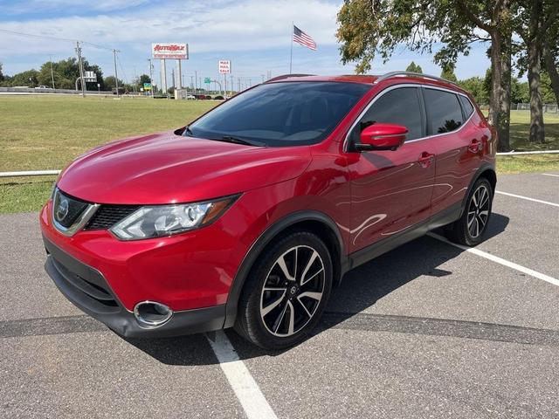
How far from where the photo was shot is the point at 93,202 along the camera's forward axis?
2.56m

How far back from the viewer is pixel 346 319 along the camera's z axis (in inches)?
137

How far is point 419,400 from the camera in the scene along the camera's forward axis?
2568mm

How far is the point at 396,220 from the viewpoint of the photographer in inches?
151

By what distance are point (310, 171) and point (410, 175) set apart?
1.26 m

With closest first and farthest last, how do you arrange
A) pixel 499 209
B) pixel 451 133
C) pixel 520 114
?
pixel 451 133
pixel 499 209
pixel 520 114

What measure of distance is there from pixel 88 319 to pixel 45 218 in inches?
31.8

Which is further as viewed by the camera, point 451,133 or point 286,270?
point 451,133

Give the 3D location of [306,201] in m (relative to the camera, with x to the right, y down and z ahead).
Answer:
(0.17, -0.05, 2.89)

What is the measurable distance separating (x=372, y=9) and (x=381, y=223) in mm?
12854

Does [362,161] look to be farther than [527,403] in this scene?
Yes

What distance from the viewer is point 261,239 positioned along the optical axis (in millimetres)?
2648

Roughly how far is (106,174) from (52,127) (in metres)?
21.8

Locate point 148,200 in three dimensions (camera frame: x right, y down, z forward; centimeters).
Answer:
(-69, -5, 243)

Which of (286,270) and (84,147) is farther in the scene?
(84,147)

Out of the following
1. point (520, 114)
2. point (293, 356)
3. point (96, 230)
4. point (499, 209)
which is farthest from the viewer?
point (520, 114)

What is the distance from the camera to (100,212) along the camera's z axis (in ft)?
8.33

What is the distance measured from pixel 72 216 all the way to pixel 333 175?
63.7 inches

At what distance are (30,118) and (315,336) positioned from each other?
2922cm

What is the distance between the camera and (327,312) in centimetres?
359

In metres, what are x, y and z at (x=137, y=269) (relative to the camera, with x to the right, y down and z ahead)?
(-0.73, 0.31, 2.39)

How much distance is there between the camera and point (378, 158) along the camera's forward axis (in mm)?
3453

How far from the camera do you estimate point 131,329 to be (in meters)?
2.50
